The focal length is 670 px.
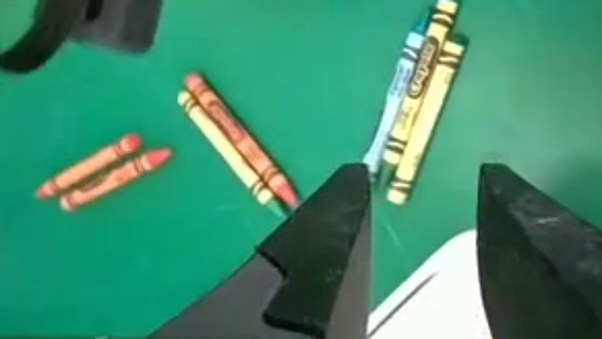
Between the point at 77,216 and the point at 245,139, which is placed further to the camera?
the point at 77,216

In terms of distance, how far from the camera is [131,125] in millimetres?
398

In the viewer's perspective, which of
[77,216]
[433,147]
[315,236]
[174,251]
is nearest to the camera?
[315,236]

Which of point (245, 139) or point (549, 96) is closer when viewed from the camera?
point (549, 96)

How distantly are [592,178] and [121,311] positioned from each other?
11.04 inches

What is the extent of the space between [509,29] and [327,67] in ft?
0.30

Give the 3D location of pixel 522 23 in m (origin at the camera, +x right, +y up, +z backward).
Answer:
(0.093, 0.061, -0.270)

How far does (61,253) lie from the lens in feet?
1.45

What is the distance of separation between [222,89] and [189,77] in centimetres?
2.0

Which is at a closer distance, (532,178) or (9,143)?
(532,178)

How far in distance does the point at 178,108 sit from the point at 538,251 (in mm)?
318

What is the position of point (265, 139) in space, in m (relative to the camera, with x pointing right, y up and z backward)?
(-0.017, 0.016, -0.348)

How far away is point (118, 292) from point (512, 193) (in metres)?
0.36

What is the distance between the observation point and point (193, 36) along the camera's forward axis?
14.46 inches

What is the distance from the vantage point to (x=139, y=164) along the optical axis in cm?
39.0

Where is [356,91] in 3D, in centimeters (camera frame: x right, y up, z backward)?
(2.7, 3.7, -31.6)

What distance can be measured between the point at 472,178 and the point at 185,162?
0.16 meters

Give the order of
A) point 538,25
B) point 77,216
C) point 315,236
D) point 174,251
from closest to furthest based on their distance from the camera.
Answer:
point 315,236 < point 538,25 < point 174,251 < point 77,216

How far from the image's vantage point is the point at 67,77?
0.42m

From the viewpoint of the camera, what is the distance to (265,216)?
353mm

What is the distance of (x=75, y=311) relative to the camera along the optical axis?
1.439 ft

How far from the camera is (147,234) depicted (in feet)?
1.31

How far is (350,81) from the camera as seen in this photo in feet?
1.04
